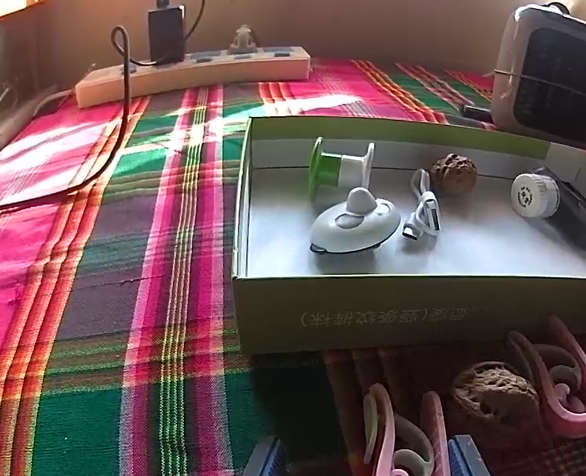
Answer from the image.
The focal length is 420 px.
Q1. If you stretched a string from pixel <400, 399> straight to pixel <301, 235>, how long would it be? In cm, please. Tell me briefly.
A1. Straight-line distance, pixel <400, 399> to pixel <301, 235>: 9.5 cm.

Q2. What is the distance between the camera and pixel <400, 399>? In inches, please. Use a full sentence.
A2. From where the picture was taken, pixel <400, 399> is about 5.3 in away.

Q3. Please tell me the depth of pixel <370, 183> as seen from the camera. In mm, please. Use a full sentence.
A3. The depth of pixel <370, 183> is 246 mm.

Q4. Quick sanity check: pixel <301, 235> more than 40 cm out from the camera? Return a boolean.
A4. False

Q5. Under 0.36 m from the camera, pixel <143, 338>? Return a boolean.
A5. True

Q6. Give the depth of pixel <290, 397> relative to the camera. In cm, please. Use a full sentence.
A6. The depth of pixel <290, 397> is 13.5 cm.

